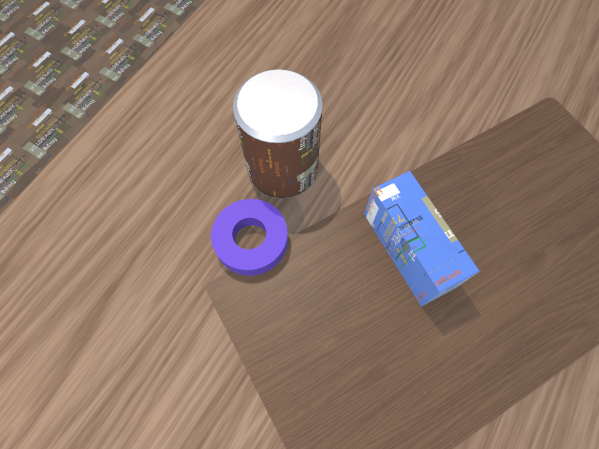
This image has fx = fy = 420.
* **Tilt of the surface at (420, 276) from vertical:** 0°
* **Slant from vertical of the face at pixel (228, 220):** 90°
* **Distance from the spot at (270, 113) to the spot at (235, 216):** 11.0 centimeters
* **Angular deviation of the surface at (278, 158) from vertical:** 0°
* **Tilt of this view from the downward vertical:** 22°
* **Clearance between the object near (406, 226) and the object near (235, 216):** 8.0 centimeters
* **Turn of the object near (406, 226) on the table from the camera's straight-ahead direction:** 26°
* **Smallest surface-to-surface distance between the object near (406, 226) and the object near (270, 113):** 6.1 centimeters
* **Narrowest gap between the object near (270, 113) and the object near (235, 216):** 1.4 centimeters
